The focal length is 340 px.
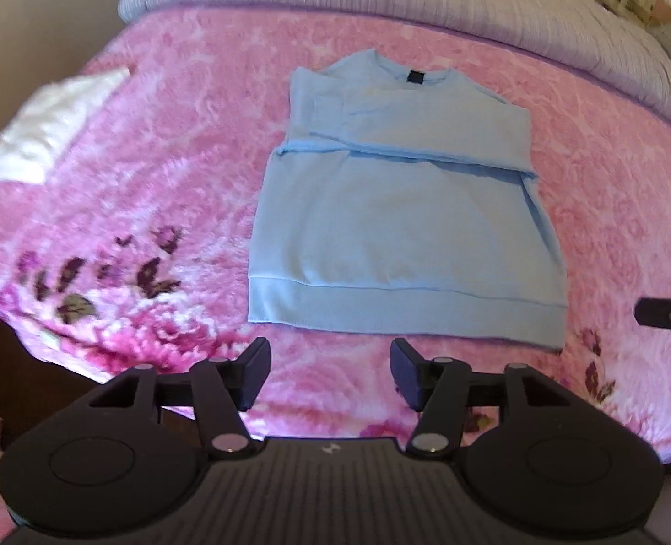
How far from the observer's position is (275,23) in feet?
2.20

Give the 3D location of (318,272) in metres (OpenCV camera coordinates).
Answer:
(-0.020, 0.000, 0.400)

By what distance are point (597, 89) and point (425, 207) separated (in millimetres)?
783

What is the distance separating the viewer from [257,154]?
49.6cm

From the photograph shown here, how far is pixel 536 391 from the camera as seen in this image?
0.08 metres

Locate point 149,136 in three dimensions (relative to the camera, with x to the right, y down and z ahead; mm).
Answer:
(-334, -244, 507)

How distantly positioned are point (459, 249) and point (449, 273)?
41mm

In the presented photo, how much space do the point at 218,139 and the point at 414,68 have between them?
42.6 centimetres

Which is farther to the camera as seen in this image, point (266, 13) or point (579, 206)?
point (266, 13)

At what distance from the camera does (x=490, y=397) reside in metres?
0.09

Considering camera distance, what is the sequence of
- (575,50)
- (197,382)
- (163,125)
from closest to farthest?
(197,382), (163,125), (575,50)

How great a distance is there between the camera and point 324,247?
41.6cm

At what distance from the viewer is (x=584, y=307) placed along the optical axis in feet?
1.31

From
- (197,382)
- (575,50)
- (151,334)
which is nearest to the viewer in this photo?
(197,382)

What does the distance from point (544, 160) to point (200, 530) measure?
68.1cm

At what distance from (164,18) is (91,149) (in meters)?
0.56

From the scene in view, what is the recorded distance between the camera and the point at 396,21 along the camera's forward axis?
0.69m

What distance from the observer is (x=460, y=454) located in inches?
2.28

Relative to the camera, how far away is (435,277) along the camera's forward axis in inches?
15.97

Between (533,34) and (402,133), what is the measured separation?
597 mm

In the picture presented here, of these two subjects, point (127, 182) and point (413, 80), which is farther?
point (413, 80)

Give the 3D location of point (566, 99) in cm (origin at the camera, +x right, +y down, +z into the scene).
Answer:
(57.0, -41.8, 60.2)

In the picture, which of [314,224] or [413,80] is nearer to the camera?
[314,224]
